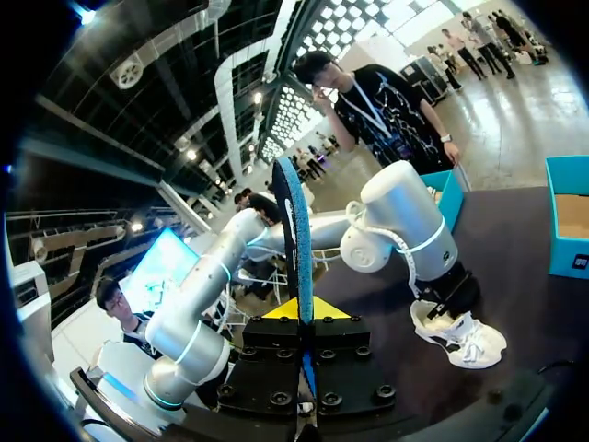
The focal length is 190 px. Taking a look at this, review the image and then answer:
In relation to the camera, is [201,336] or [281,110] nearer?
[201,336]

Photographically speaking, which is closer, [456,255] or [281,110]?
[456,255]

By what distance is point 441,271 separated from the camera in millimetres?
248

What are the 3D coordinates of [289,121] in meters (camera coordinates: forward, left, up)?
(6.878, 0.718, 4.174)

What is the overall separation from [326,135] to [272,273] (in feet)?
19.340

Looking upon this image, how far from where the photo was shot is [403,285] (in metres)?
0.594

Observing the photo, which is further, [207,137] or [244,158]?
[244,158]

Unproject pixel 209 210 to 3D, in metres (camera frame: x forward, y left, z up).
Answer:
(6.900, 3.844, 0.623)

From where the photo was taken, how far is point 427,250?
242 mm

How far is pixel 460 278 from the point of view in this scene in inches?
9.95

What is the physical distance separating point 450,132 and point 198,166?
308.31 inches

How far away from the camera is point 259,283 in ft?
9.326

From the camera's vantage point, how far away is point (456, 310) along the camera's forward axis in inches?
10.33

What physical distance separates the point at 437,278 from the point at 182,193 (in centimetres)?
781.9

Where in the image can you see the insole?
[293, 239]

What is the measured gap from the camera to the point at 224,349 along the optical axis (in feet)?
1.048

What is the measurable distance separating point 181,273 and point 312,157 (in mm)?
6349

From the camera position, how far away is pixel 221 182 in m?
7.098
